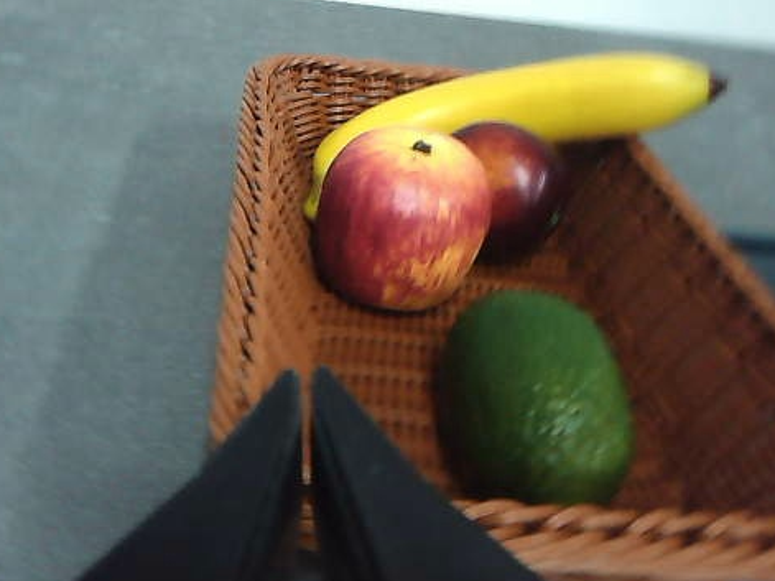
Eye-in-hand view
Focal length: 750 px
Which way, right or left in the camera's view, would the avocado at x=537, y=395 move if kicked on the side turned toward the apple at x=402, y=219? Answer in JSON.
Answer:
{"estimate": "right"}
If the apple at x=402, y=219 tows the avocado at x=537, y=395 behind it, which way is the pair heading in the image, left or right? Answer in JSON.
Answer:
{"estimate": "left"}
